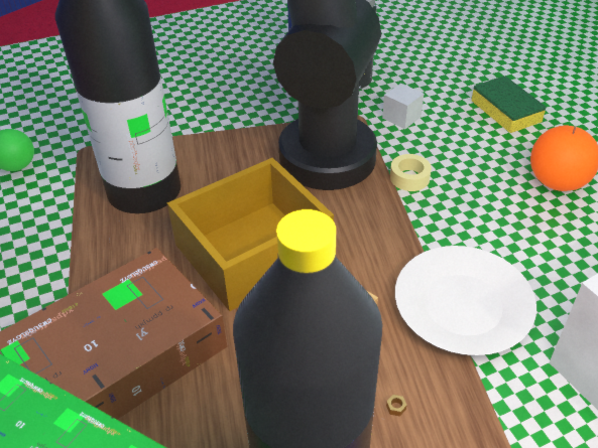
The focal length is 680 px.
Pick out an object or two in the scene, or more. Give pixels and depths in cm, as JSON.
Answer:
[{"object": "plate", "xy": [465, 300], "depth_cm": 70.1}, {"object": "bottle", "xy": [308, 352], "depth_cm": 36.3}, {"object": "nut", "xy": [399, 402], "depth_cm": 61.9}]

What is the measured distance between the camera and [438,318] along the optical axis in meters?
0.685

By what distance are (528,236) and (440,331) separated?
7.47 inches

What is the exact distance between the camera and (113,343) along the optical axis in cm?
61.6

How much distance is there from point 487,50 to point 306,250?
847 mm

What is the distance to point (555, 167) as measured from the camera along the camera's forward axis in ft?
2.573

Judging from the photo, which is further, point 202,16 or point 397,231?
point 202,16

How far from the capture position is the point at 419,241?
0.770 meters

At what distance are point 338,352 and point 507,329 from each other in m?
0.353

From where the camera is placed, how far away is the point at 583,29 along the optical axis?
3.674 ft

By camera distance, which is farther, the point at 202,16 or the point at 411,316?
the point at 202,16

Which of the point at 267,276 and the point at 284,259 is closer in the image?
the point at 284,259

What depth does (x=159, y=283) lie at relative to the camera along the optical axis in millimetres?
665

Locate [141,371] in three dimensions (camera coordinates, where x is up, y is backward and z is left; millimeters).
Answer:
(-129, -604, 137)

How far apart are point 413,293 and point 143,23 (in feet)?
1.255

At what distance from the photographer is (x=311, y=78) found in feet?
2.419

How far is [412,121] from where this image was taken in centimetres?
93.2

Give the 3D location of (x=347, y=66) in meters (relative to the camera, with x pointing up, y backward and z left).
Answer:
(0.165, -0.711, -0.051)
